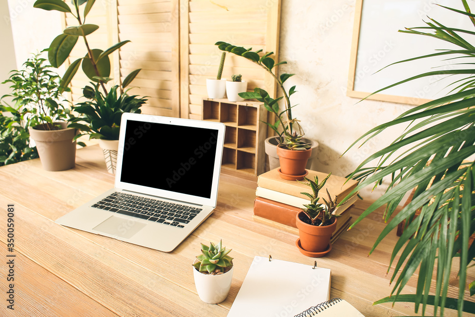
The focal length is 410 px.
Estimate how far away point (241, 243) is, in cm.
93.2
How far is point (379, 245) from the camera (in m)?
0.936
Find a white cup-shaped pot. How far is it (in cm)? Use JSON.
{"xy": [213, 285], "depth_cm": 74.7}
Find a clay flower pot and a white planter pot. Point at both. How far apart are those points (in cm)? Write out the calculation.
Clay flower pot: at (55, 147), depth ≈ 129.4 cm
White planter pot: at (275, 157), depth ≈ 119.5 cm
Offset in the image plane ≈ 68.6 cm
Depth offset = 129.4 - 119.5 = 9.9 cm
Straight-line distance = √(offset in the image plane² + depth offset²) = √(68.6² + 9.9²) = 69.3 cm
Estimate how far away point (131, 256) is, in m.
0.878
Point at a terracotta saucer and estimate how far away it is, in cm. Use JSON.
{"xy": [312, 253], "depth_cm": 88.1}
